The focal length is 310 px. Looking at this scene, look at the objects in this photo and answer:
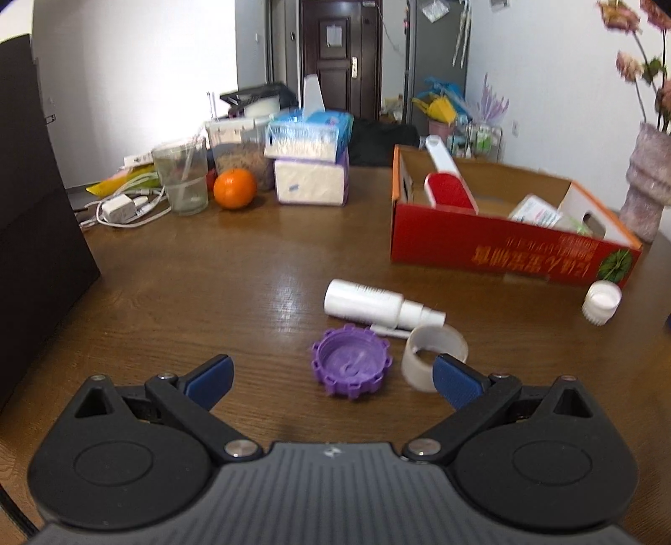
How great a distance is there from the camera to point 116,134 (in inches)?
94.82

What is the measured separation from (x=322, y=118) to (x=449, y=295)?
0.944ft

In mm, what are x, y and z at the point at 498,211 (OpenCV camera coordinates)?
(259, -107, 438)

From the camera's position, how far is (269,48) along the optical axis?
274.6cm

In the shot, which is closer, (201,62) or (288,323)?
(288,323)

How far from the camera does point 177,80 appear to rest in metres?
2.087

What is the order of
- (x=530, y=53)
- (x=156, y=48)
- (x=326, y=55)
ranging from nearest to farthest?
1. (x=530, y=53)
2. (x=156, y=48)
3. (x=326, y=55)

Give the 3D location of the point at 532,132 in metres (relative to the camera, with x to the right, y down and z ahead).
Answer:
(1.059, -0.786, 1.294)

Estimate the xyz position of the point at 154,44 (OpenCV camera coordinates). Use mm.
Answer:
(-1596, -2097, 1849)

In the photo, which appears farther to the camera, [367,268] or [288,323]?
[367,268]

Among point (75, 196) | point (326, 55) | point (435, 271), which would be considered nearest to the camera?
point (435, 271)

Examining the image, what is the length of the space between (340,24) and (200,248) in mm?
4593

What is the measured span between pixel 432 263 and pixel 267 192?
293mm

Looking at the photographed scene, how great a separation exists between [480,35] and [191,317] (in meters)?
2.846

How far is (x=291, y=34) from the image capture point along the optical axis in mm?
3213

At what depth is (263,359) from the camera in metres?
0.230

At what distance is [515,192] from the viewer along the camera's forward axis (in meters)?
0.452

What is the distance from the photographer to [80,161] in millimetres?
2600

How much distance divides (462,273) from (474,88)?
8.572 feet

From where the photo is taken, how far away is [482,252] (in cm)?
29.5

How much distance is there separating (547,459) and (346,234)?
34.1 centimetres

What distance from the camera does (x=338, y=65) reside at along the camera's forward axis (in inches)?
145.70

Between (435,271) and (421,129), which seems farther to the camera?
(421,129)
